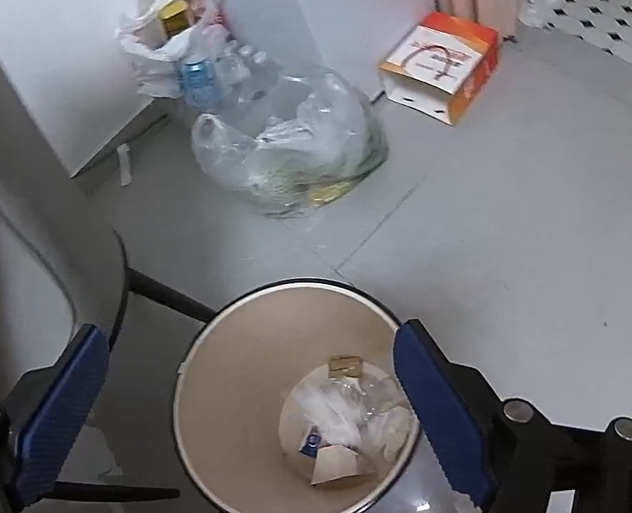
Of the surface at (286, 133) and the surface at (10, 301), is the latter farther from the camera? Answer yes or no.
No.
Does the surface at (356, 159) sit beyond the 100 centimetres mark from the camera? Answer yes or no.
No.
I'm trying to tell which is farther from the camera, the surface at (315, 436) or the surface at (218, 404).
The surface at (315, 436).
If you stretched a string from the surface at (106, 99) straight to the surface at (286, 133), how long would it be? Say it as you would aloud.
Sixty-seven centimetres.
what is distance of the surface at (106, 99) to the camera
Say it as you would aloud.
One hundred nine centimetres.
